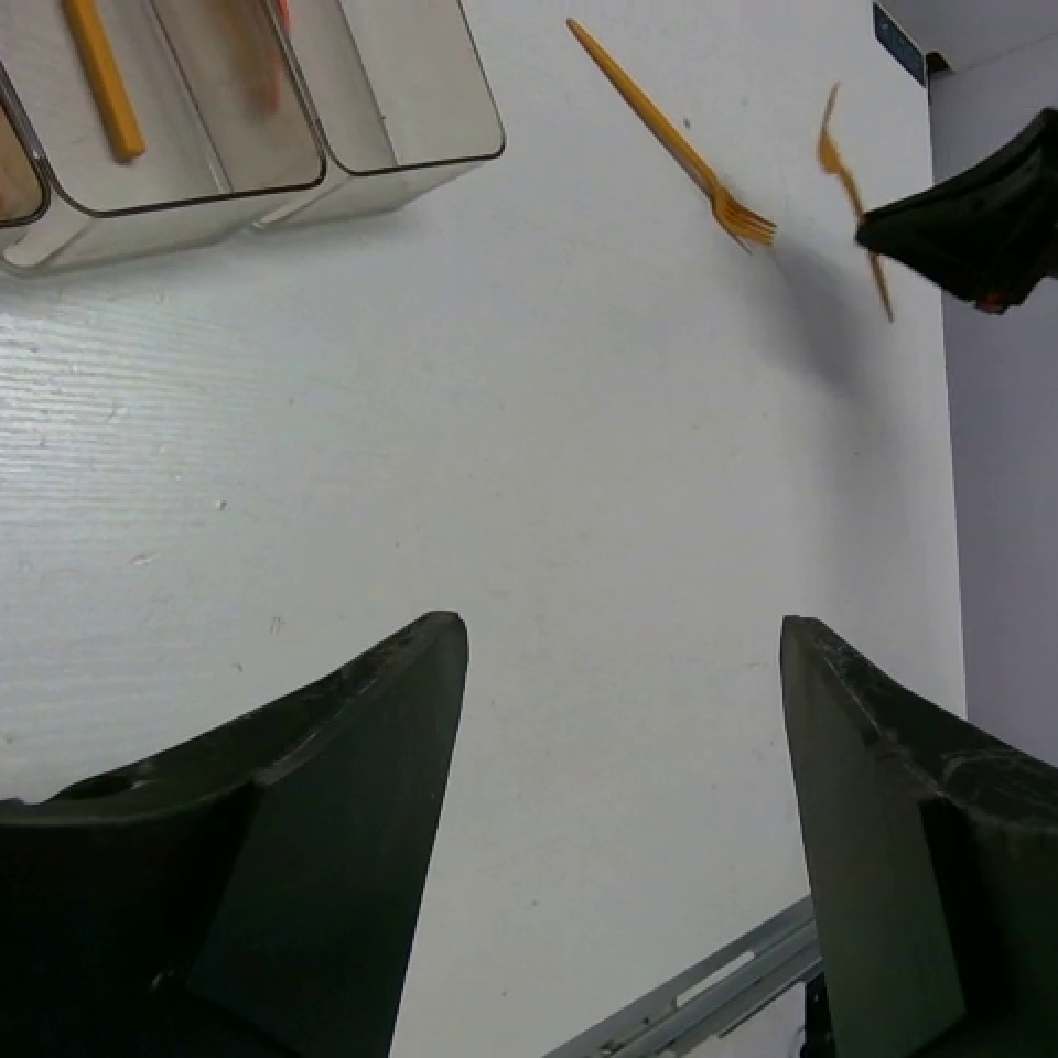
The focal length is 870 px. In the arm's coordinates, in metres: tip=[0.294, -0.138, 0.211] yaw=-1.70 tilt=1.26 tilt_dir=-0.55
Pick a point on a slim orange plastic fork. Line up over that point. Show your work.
Slim orange plastic fork: pixel (739, 221)
Spot straight below the gripper: (148, 655)
Error right in the image ≈ 0.309 m
Error up in the image ≈ 0.276 m
Image right, in the arm's axes = (cos(yaw), sin(yaw)) = (cos(-1.70), sin(-1.70)) = (-0.129, -0.992)
Image up, in the arm's axes = (-sin(yaw), cos(yaw)) = (0.992, -0.129)
Move = error right · image right + error up · image up = 0.309 · (-0.129, -0.992) + 0.276 · (0.992, -0.129) = (0.234, -0.342) m
Target = tip + move = (0.294, -0.138) + (0.234, -0.342) = (0.528, -0.480) m
Distance to move = √(0.234² + (-0.342)²) = 0.414 m
Lined up already (within 0.02 m)? 0.414 ≥ 0.02, so no
